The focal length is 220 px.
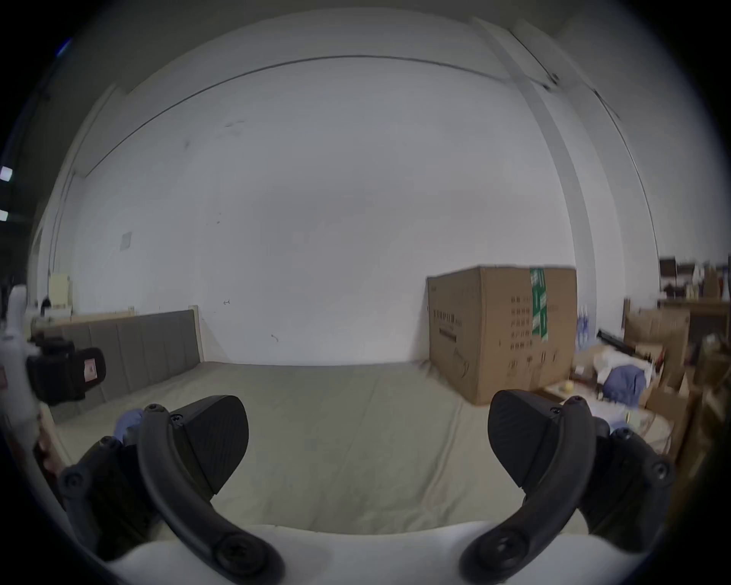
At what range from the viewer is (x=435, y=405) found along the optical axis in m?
0.684

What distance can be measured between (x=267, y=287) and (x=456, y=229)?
121.8 cm

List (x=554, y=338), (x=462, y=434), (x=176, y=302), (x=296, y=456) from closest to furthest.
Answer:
(x=296, y=456), (x=462, y=434), (x=554, y=338), (x=176, y=302)

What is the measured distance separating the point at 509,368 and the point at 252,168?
71.45 inches

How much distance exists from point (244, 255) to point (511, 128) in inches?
92.38

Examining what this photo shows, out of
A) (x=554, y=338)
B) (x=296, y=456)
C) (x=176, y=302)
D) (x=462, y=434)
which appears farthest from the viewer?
(x=176, y=302)

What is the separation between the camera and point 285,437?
0.512 meters

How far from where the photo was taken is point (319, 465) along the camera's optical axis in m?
0.406

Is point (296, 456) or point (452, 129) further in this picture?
point (452, 129)

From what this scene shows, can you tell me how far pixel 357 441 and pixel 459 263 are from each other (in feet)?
3.680

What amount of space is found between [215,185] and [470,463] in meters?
1.973

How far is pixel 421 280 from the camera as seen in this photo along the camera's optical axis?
4.081ft

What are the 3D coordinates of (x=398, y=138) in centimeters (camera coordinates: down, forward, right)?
(-106.0, 123.4, 22.5)

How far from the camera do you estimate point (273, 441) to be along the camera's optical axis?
486 mm

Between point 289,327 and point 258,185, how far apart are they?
3.136ft

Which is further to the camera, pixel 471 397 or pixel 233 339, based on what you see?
pixel 233 339

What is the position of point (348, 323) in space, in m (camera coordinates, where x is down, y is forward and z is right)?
(0.173, 1.231, -0.093)

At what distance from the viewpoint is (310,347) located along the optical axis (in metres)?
1.223

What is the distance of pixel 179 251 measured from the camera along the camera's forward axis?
1195 millimetres

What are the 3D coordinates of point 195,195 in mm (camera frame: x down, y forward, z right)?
(-736, 1198, -1287)

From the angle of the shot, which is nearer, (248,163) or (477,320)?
(477,320)

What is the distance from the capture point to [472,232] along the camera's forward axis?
48.98 inches

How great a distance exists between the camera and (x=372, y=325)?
4.052 feet
